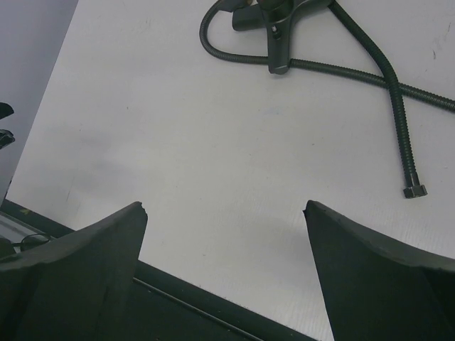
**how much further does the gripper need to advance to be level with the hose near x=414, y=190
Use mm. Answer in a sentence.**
Along where the gripper points, the separation between its tips and the hose near x=414, y=190 is 117 millimetres.

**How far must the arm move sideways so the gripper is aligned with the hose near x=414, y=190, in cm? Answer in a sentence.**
The off-center distance of the hose near x=414, y=190 from the gripper centerline is 22.8 centimetres right.

